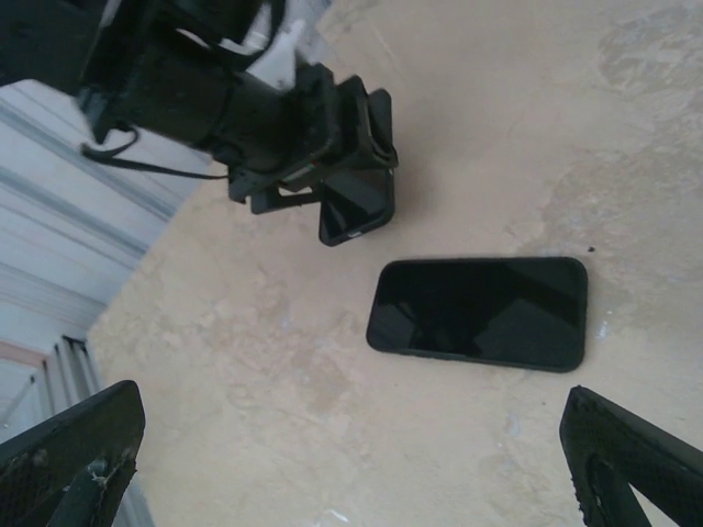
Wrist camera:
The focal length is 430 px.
Find out if pixel <225, 144> is farther than 50 centimeters from the camera
Answer yes or no.
=> No.
Work out how much farther pixel <312, 190> lies from the camera than pixel <649, 457> does. Reply in plain English.
=> Pixel <312, 190> is 30.2 centimeters farther back.
Range to pixel <242, 226>? Reply in plain English.
=> Pixel <242, 226> sits about 52.1 centimeters away.
Would pixel <577, 460> be more than 6 centimeters from the camera in this shot? Answer yes or no.
=> Yes.
Which sits closer to the camera, pixel <333, 349> or pixel <17, 348>, in this frame? Reply in plain English.
=> Looks like pixel <333, 349>.
Judging from the image, how far is pixel <312, 190> from pixel <649, 457>? Reply in plain English.
=> 32.5 centimeters or so.
